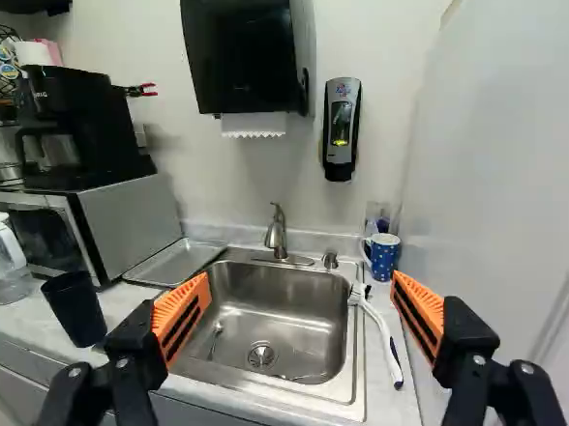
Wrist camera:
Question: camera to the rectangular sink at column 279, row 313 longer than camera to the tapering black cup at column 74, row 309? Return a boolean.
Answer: true

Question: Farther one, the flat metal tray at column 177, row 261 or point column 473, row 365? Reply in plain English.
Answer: Between the flat metal tray at column 177, row 261 and point column 473, row 365, the one lying at greater depth is the flat metal tray at column 177, row 261.

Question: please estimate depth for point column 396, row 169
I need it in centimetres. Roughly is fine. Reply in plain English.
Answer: The range from the camera to point column 396, row 169 is 75 centimetres.

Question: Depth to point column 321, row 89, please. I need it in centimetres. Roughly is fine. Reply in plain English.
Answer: The distance between the lens and point column 321, row 89 is 77 centimetres.

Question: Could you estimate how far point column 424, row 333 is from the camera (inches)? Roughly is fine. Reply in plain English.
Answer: Point column 424, row 333 has a depth from the camera of 5 inches.

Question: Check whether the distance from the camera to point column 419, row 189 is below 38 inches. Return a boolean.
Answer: true

